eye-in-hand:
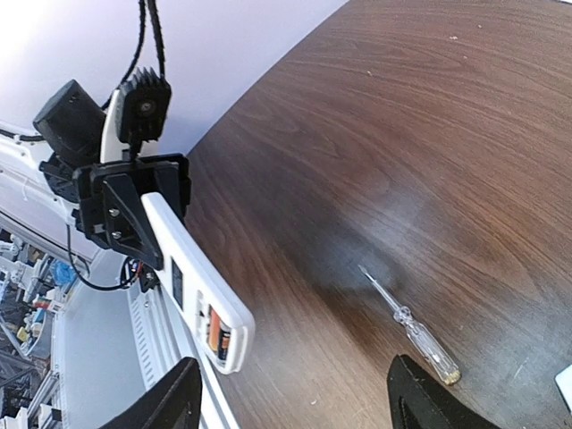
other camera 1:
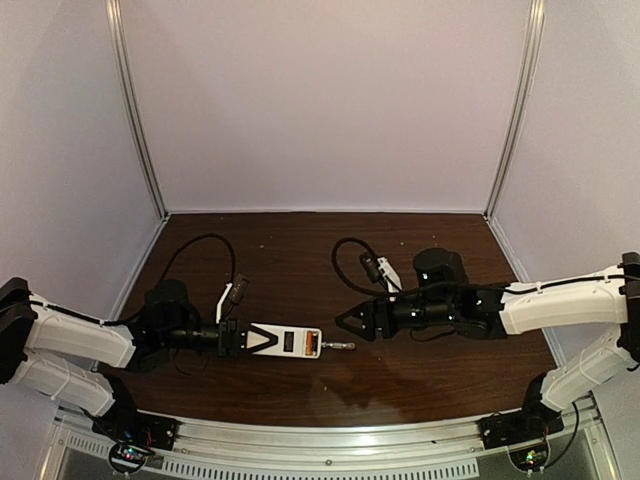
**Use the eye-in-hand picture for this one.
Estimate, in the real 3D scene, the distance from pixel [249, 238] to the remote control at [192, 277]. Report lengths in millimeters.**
Measured in 3D, the distance from pixel [249, 238] to the remote control at [192, 277] is 218 millimetres.

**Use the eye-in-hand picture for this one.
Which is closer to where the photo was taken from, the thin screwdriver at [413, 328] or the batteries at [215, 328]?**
Between the thin screwdriver at [413, 328] and the batteries at [215, 328], the one closer to the camera is the batteries.

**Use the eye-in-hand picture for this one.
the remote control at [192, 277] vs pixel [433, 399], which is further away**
Given the remote control at [192, 277] and pixel [433, 399], the farther one from the lens is the remote control at [192, 277].

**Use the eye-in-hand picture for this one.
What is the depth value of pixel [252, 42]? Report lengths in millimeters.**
Measured from the camera, pixel [252, 42] is 603 millimetres away.

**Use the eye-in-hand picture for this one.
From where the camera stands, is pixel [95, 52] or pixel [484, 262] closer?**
Of pixel [95, 52] and pixel [484, 262], the camera is closer to pixel [484, 262].

